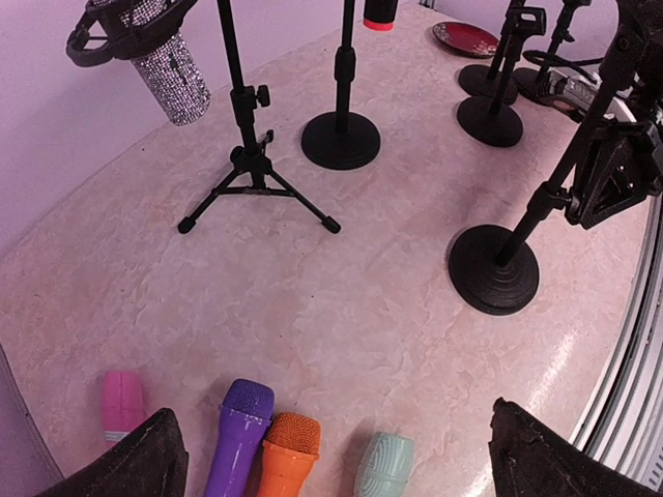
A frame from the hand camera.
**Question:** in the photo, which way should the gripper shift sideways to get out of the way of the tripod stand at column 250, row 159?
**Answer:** right

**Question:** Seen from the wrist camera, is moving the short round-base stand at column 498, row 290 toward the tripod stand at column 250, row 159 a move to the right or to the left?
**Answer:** left

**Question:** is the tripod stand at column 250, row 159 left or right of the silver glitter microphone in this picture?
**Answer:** right

